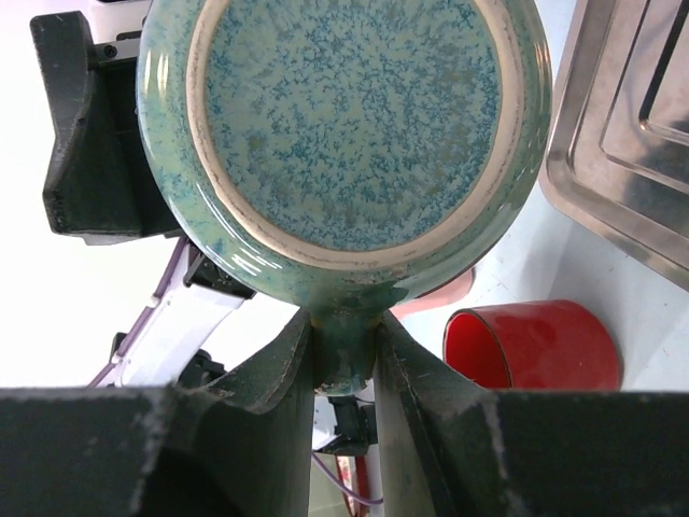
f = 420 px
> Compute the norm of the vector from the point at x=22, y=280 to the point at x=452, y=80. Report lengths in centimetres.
88.9 cm
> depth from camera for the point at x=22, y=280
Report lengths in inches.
29.2 in
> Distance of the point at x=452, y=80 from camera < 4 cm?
no
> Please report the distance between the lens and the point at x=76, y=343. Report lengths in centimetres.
84.0 cm
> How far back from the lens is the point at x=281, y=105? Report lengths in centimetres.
8.7 cm
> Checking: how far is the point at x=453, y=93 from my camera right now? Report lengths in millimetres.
88 mm
